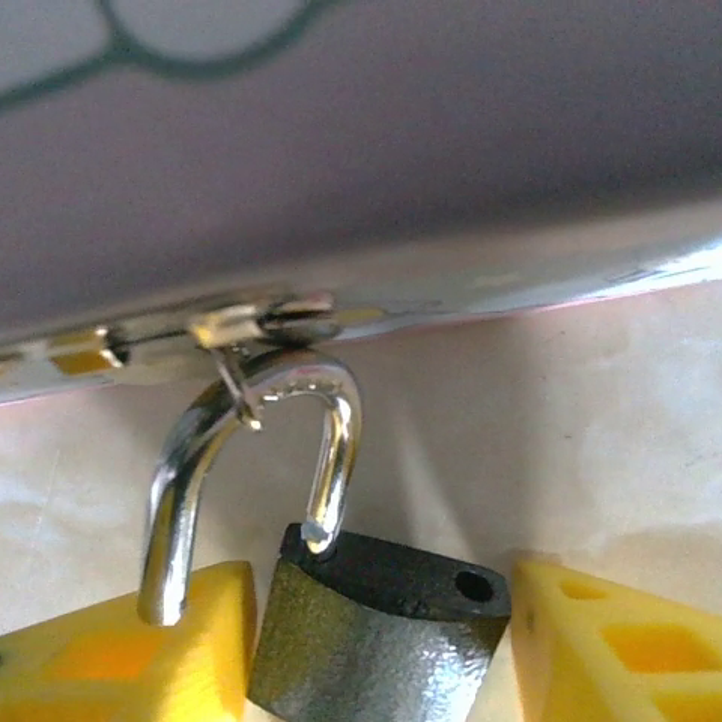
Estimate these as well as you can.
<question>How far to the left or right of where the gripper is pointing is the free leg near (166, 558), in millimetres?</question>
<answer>left: 22</answer>
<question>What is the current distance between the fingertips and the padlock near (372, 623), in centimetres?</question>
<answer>1.6</answer>
